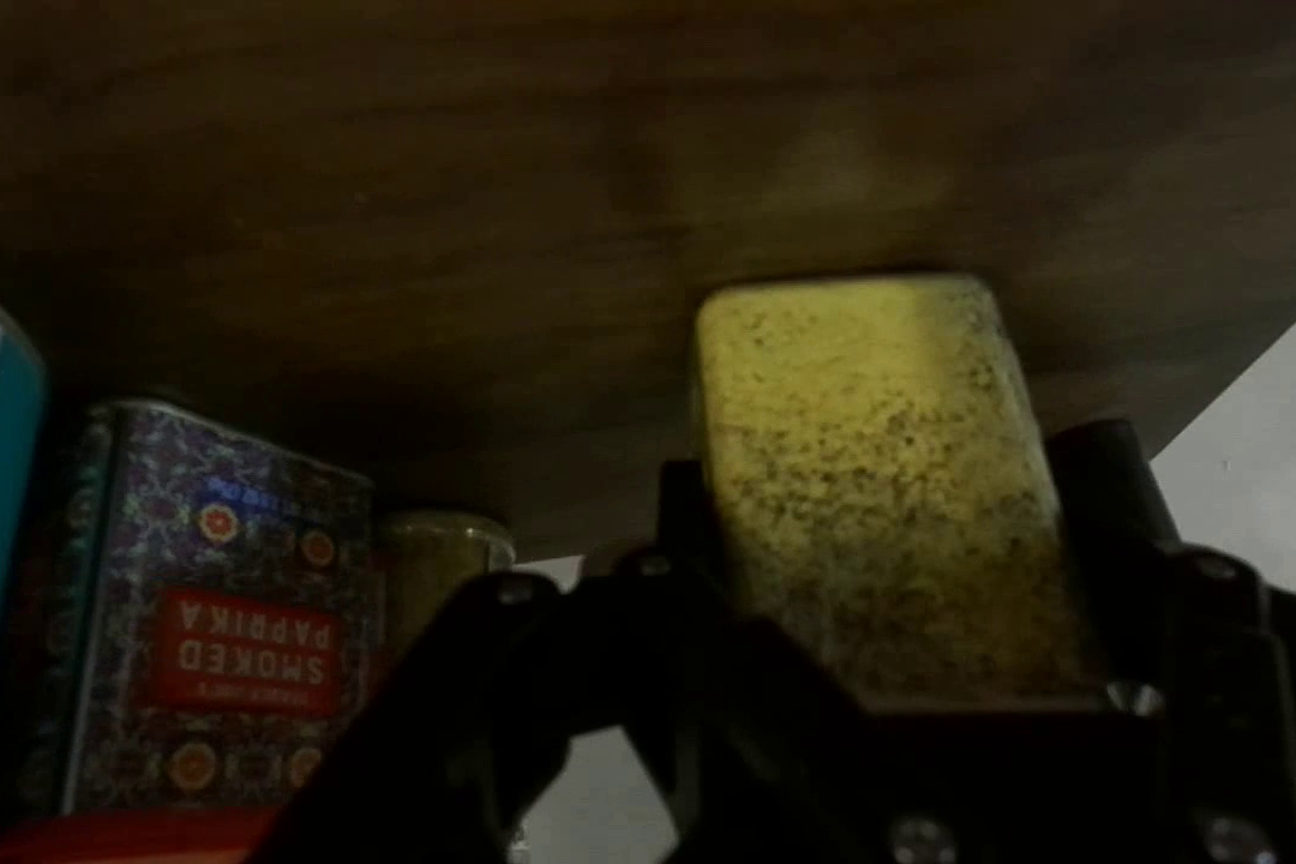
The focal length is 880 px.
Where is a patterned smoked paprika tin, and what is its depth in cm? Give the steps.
Location: (195, 631)
Edges: (172, 805), (218, 425)
Size in the image = √((218 − 172)² + (805 − 425)²) = 383 px
Real size ≈ 7.2 cm
Distance from the camera = focal length × real size / size in the image = 880 × 7.2 / 383 = 16.5 cm
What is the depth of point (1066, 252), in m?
0.17
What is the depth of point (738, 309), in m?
0.16
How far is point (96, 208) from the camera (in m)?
0.12
